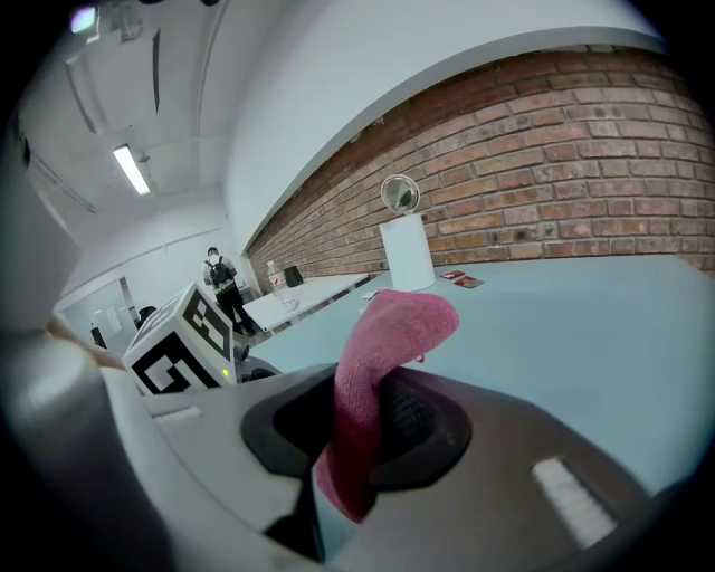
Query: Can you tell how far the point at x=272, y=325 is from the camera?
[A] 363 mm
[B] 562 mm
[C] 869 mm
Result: B
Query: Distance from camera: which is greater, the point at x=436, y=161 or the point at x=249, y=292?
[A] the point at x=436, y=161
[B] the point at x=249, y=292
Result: B
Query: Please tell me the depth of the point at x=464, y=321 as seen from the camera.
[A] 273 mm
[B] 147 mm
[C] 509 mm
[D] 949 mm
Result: A
